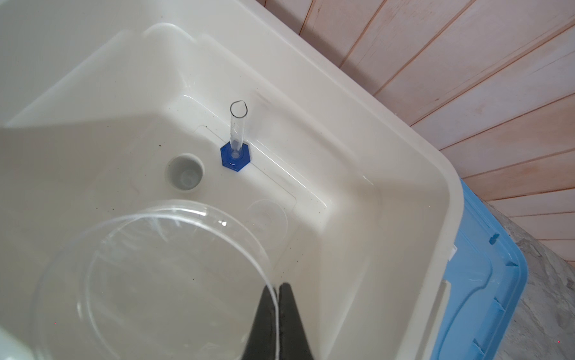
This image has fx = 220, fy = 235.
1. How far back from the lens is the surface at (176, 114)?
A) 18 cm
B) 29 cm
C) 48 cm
B)
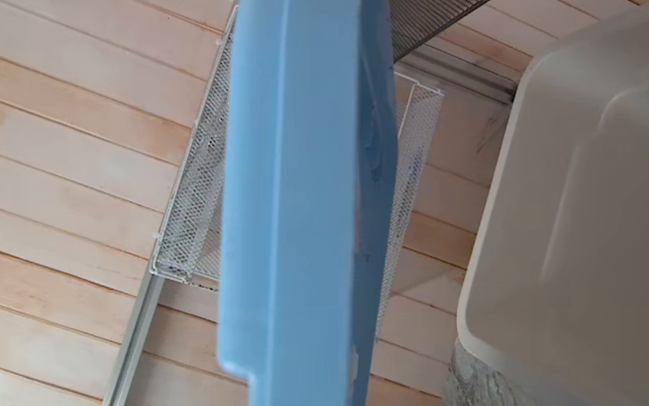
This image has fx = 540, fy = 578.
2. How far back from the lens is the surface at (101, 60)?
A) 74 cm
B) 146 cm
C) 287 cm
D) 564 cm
A)
